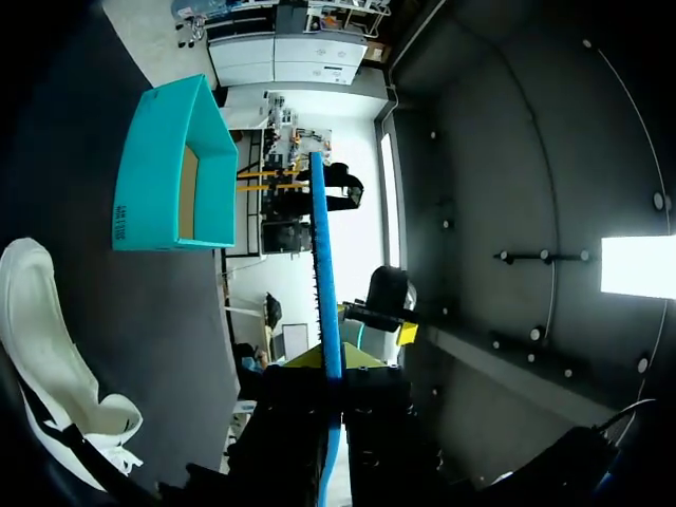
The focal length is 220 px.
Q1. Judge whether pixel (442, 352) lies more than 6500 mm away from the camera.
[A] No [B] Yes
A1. A

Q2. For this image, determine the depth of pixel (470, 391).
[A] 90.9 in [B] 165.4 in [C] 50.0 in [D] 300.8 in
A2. A

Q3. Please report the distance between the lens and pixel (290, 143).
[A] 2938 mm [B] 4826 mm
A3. A

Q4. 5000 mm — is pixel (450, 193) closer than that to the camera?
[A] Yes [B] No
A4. A

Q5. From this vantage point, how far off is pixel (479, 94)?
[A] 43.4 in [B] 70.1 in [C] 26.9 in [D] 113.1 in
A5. B

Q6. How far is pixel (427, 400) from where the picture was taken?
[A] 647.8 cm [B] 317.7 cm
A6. B

